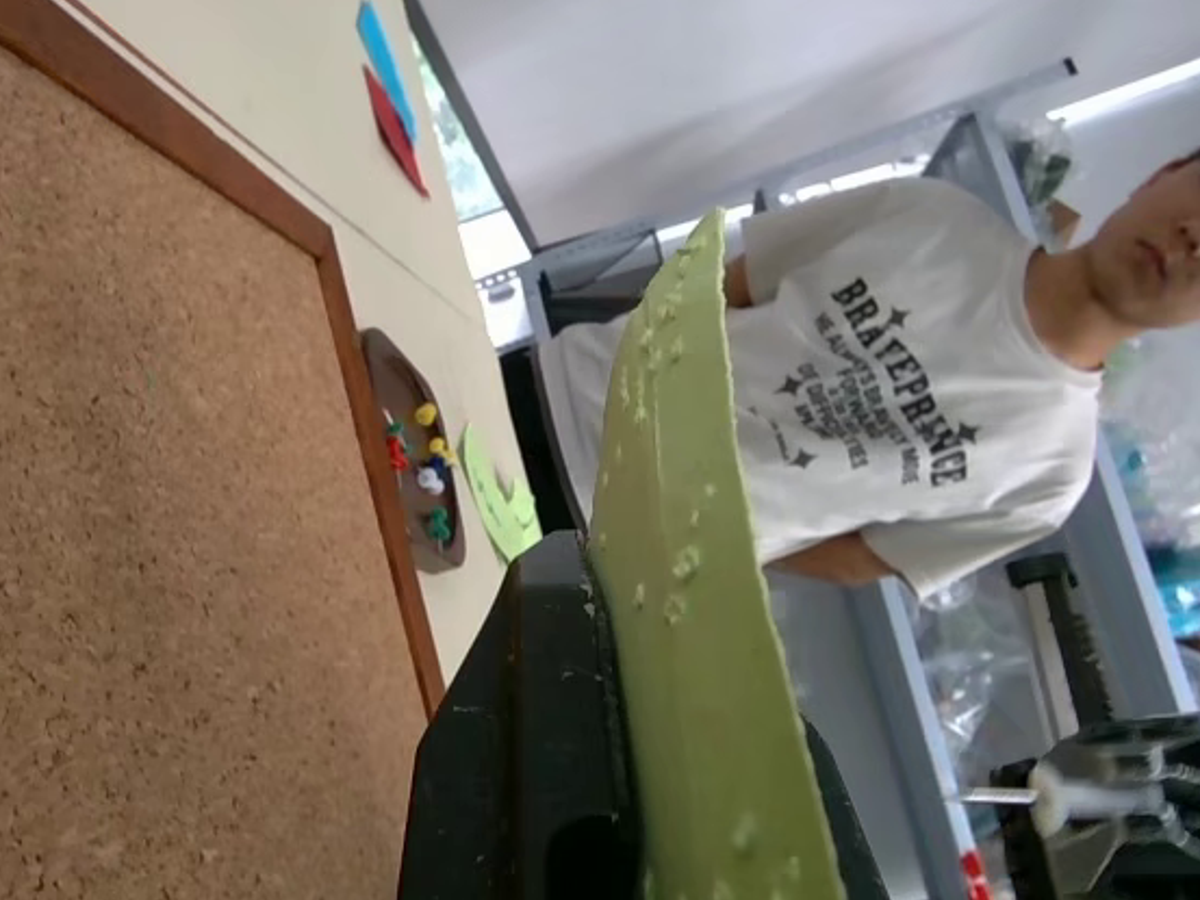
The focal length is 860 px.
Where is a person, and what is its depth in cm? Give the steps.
Position in the image: (899, 406)
Endpoints: (958, 190), (995, 559)
Apparent span = sqrt((995 - 958)^2 + (559 - 190)^2) = 371 px
Real span ≈ 41.6 cm
Distance = focal length * real span / apparent span = 860 * 41.6 / 371 = 96.4 cm
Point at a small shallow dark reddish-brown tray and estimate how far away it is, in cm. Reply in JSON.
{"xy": [406, 432], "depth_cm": 35.3}
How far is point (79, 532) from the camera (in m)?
0.147
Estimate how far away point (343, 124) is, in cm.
39.5
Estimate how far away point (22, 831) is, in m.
0.121
